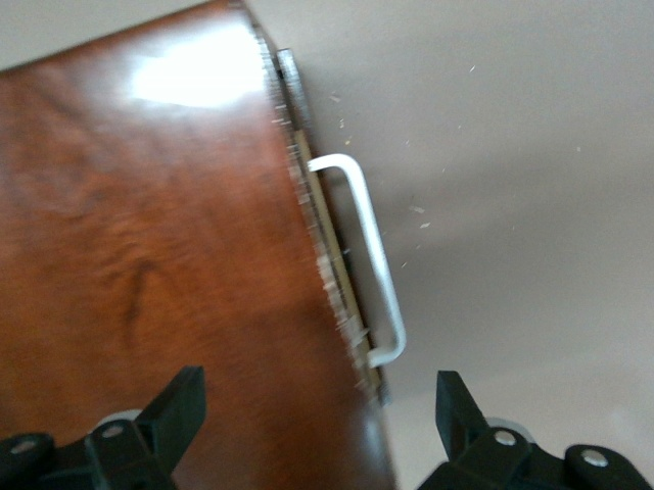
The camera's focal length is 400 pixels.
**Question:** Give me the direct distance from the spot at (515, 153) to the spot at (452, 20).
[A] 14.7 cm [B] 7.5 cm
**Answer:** [A]

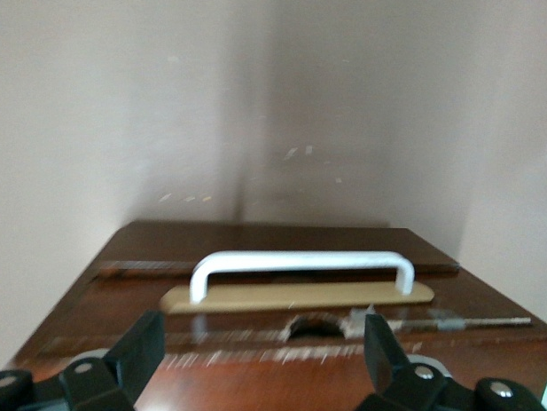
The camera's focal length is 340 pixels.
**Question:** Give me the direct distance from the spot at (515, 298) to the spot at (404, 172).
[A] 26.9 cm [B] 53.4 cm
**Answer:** [A]

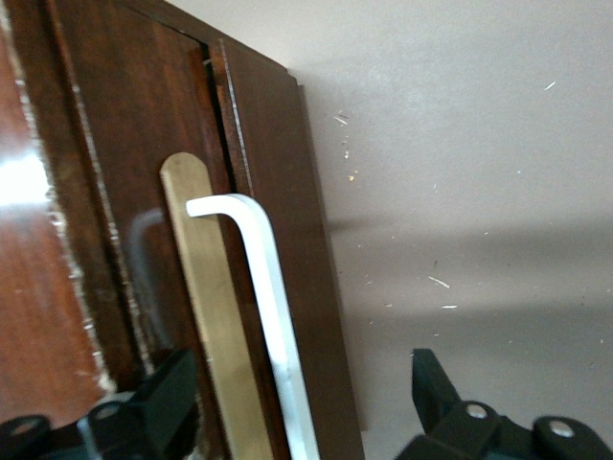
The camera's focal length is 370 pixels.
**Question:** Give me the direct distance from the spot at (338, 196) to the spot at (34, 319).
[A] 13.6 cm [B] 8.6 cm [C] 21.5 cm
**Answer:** [C]

